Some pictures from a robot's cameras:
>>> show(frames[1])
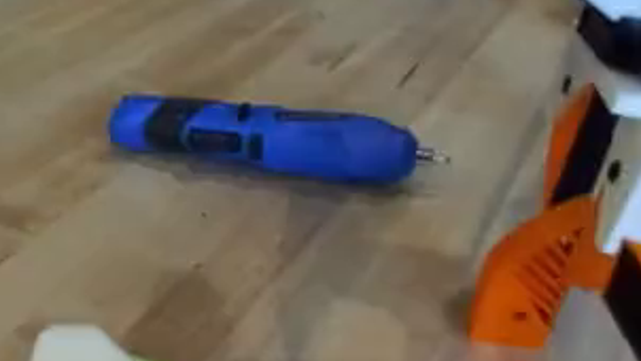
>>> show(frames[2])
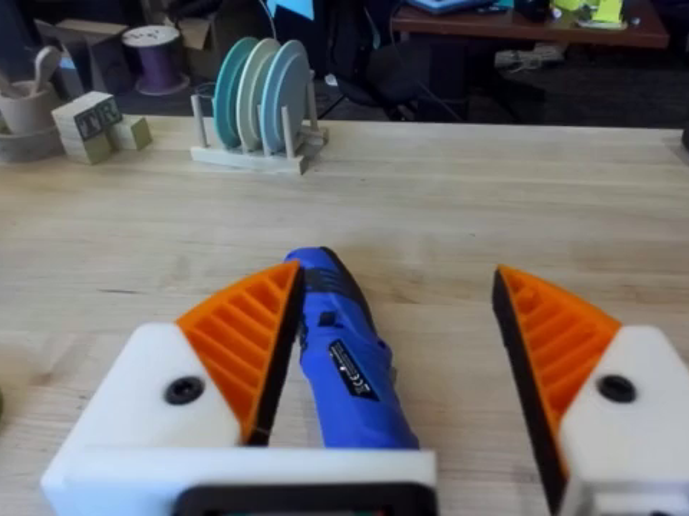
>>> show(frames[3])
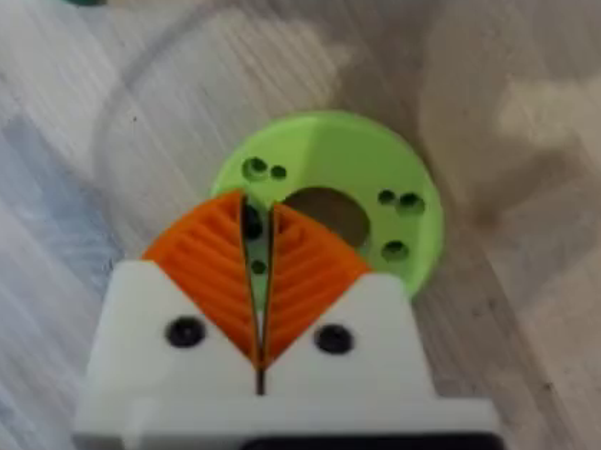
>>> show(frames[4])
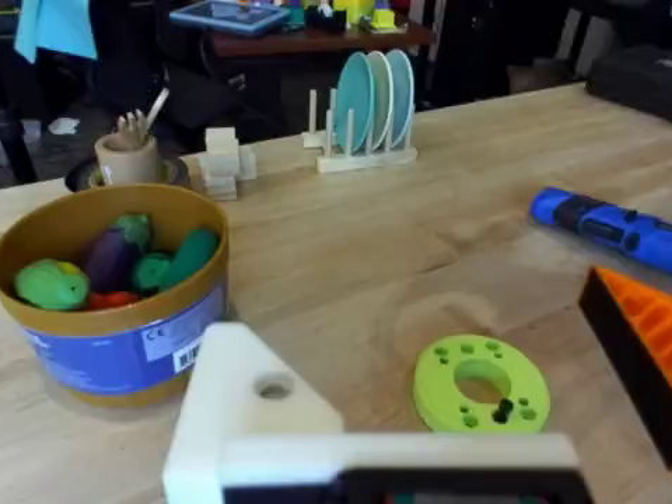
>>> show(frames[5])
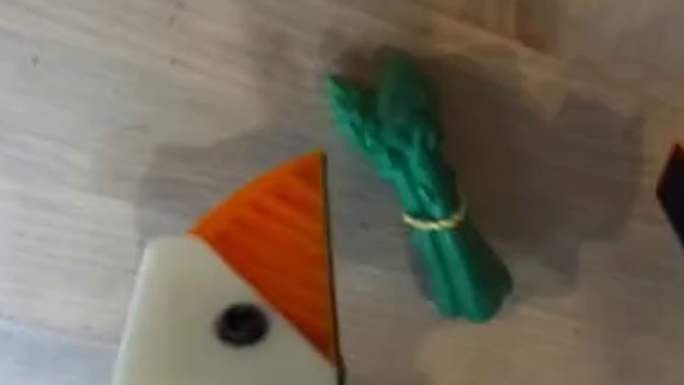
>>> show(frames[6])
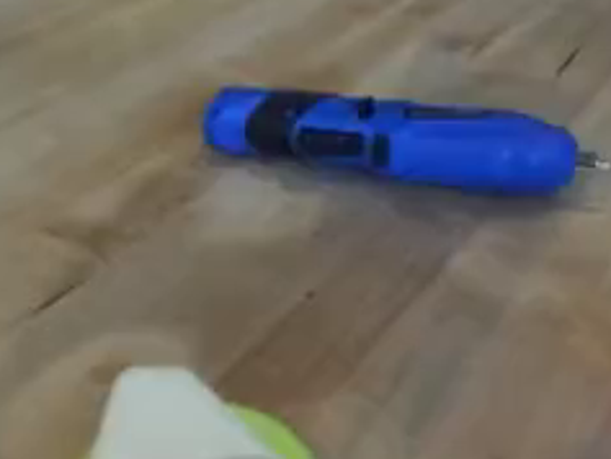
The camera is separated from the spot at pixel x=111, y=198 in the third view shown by 225 mm.
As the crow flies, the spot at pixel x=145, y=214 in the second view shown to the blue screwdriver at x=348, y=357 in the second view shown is 280 mm.
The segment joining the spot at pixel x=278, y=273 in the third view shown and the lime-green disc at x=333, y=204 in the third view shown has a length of 46 mm.
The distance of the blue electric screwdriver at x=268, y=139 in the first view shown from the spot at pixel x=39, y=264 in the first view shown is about 166 mm.
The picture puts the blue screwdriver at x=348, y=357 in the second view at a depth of 311 mm.
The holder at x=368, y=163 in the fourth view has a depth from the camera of 615 mm.
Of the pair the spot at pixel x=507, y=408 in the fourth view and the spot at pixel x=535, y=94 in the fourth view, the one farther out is the spot at pixel x=535, y=94 in the fourth view.
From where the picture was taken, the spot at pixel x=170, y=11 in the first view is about 746 mm away.
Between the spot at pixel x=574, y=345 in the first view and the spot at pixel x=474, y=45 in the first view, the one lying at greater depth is the spot at pixel x=474, y=45 in the first view.
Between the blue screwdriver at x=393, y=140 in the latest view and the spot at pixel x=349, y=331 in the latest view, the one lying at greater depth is the blue screwdriver at x=393, y=140 in the latest view.
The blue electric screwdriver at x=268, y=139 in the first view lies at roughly 502 mm from the camera.
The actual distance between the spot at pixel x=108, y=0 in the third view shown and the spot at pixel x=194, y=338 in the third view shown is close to 136 mm.
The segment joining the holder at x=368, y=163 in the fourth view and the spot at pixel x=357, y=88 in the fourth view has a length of 87 mm.
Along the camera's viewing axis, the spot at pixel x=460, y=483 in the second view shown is 294 mm out.
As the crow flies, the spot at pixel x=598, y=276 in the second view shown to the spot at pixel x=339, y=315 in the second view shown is 218 mm.
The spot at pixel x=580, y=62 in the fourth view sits 2767 mm from the camera.
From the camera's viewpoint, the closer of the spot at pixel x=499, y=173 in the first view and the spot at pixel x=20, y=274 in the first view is the spot at pixel x=20, y=274 in the first view.
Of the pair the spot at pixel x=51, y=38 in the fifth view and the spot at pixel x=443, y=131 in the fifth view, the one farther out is the spot at pixel x=443, y=131 in the fifth view.
